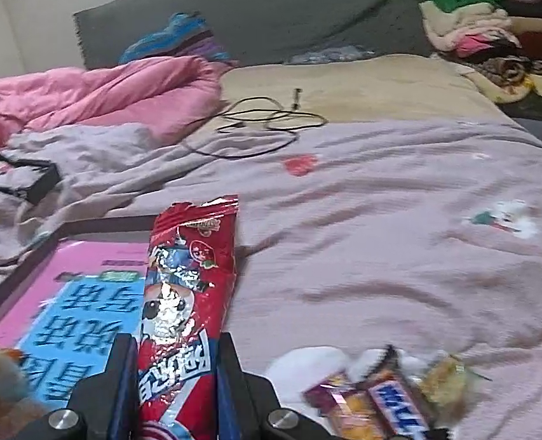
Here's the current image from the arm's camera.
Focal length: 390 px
> Locate a long red snack packet and estimate the distance from the camera (metres).
(183, 346), 0.101 m
